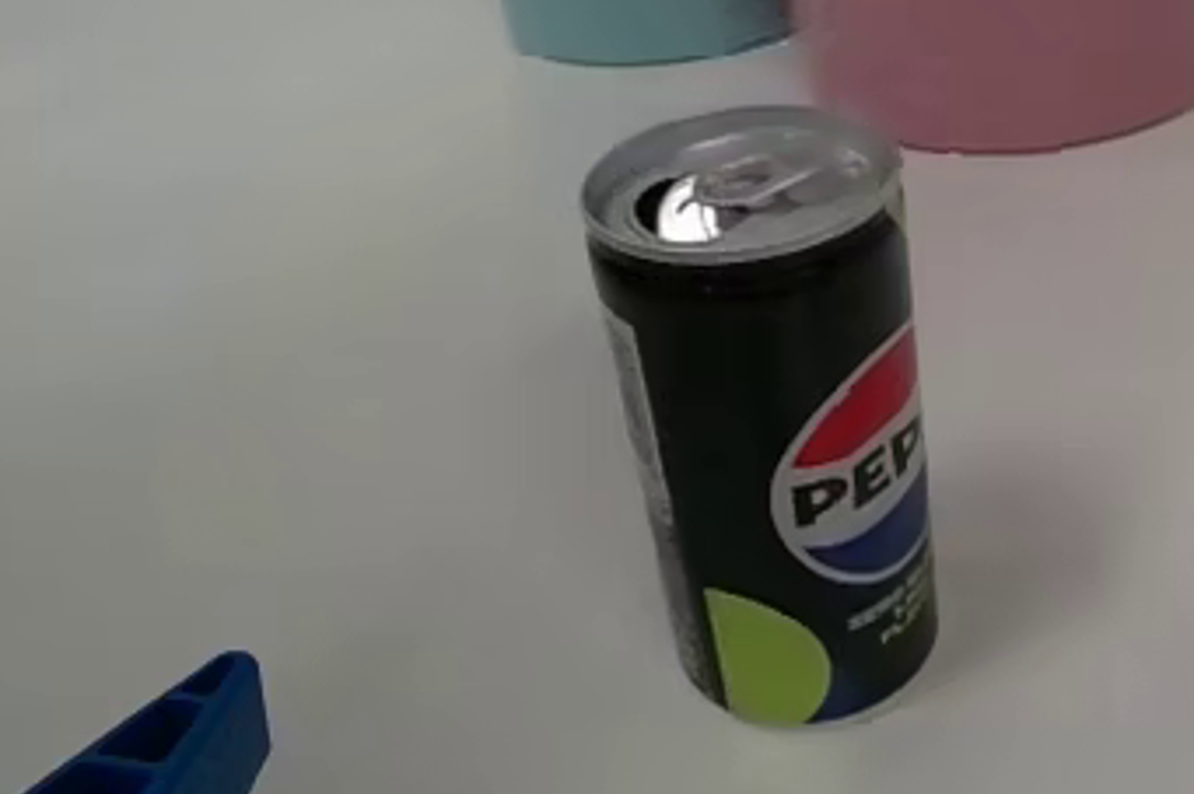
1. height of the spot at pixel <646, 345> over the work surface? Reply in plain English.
Its height is 8.4 cm.
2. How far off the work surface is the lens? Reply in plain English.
The camera is at 20.1 cm.
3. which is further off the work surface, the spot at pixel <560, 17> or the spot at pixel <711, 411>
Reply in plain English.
It's the spot at pixel <711, 411>.
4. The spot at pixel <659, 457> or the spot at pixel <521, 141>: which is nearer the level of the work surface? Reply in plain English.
The spot at pixel <521, 141> is lower.
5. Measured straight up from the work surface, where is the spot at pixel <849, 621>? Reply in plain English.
Its height is 2.6 cm.
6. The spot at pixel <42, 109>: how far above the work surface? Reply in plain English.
Its height is 0.0 cm.
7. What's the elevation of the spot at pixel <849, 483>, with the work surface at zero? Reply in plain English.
Its height is 5.5 cm.
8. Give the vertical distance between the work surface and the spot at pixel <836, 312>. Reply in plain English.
Its height is 8.7 cm.
